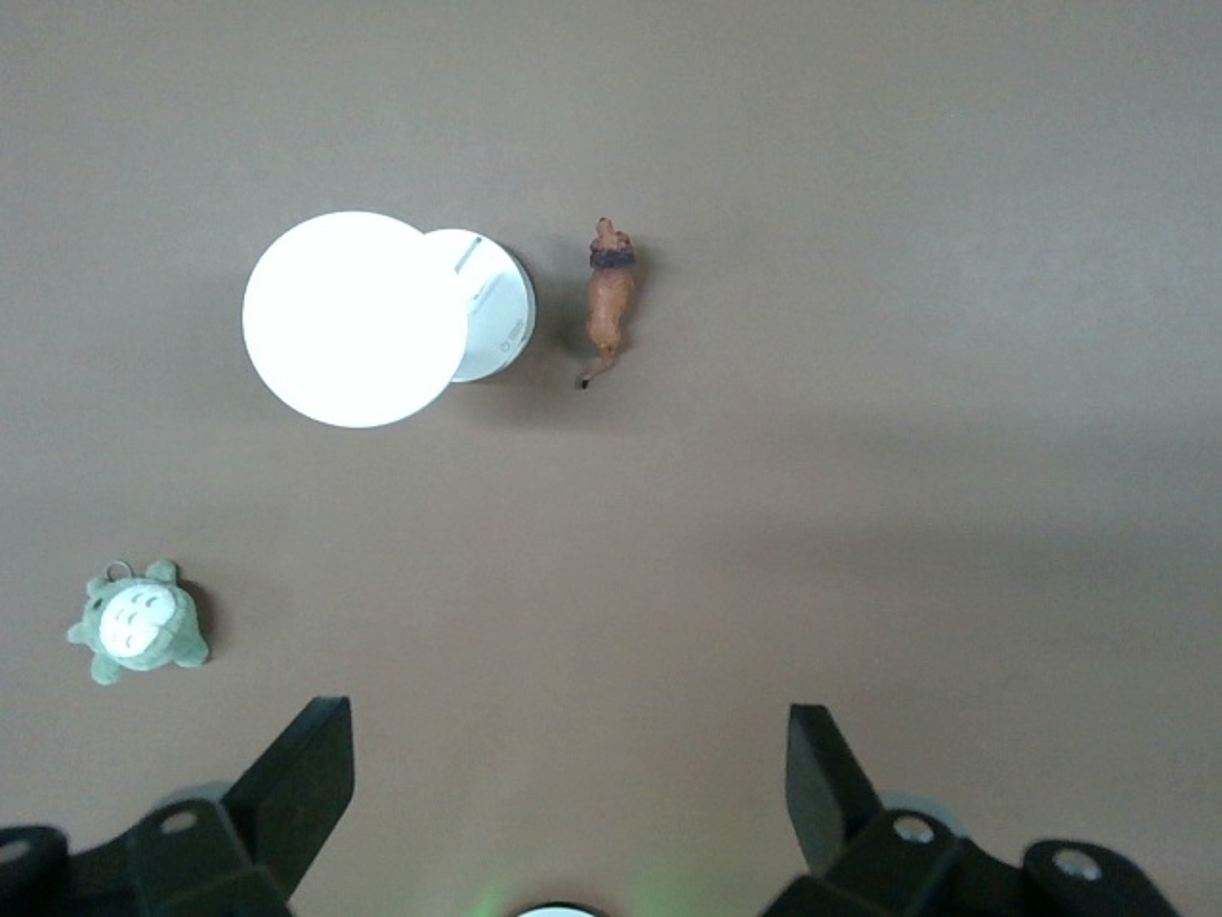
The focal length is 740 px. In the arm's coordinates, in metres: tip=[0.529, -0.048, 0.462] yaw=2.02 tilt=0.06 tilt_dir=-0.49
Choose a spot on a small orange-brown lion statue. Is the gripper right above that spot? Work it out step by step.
Small orange-brown lion statue: pixel (613, 256)
Spot straight below the gripper: (630, 472)
Gap right in the picture ~ -0.006 m
Gap up in the picture ~ 0.166 m
Picture right, in the arm's axes = (cos(yaw), sin(yaw)) = (cos(2.02), sin(2.02)) = (-0.434, 0.901)
Picture up, in the arm's axes = (-sin(yaw), cos(yaw)) = (-0.901, -0.434)
Move = gap right * picture right + gap up * picture up = -0.006 * (-0.434, 0.901) + 0.166 * (-0.901, -0.434) = (-0.147, -0.077) m
Target = tip + move = (0.529, -0.048) + (-0.147, -0.077) = (0.382, -0.125) m
Length of the move = sqrt((-0.147)**2 + (-0.077)**2) = 0.166 m
Lined up (within 0.02 m)? 0.166 >= 0.02, so no
